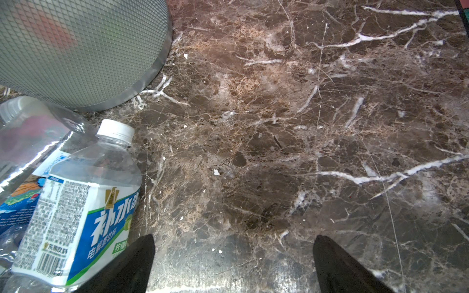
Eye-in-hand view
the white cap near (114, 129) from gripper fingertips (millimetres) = 155
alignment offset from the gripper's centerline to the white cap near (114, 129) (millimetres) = left by 117, up by 31
